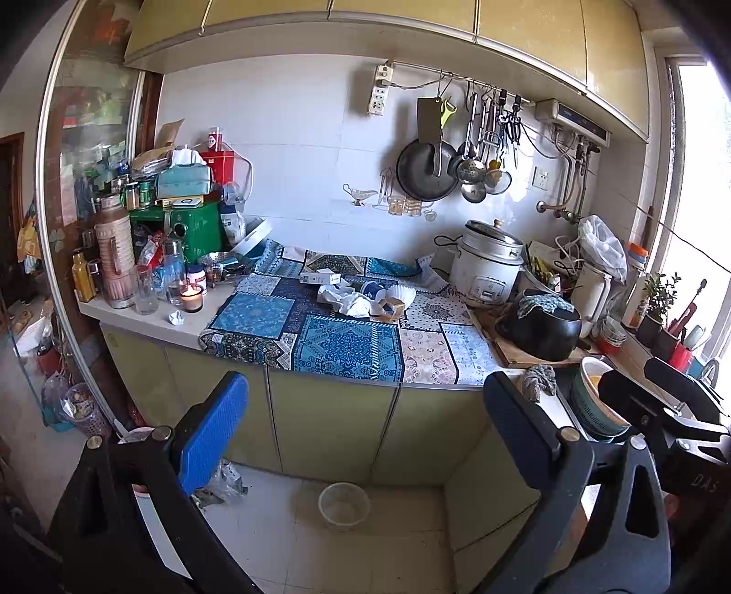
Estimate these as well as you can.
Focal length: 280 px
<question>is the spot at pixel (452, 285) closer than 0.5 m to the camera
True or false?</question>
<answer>false</answer>
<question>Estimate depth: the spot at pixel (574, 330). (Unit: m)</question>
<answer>0.621 m</answer>
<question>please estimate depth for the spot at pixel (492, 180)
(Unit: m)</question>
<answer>0.868 m</answer>
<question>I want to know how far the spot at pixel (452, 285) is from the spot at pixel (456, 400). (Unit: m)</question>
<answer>0.418 m</answer>
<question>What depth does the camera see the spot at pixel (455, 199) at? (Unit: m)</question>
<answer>0.976 m</answer>
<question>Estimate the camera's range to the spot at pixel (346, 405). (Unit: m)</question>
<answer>0.697 m</answer>
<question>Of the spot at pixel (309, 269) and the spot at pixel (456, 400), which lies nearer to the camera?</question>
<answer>the spot at pixel (456, 400)</answer>
